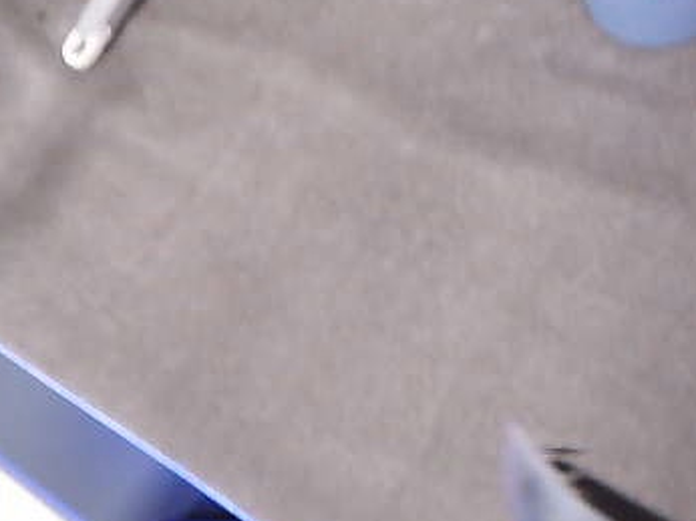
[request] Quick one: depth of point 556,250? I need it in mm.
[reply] approx. 346 millimetres
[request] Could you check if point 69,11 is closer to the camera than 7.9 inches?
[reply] nope
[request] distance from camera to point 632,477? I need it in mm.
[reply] approx. 312 millimetres
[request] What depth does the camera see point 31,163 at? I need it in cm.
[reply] approx. 42.4 centimetres
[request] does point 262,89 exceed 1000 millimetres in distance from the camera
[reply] nope
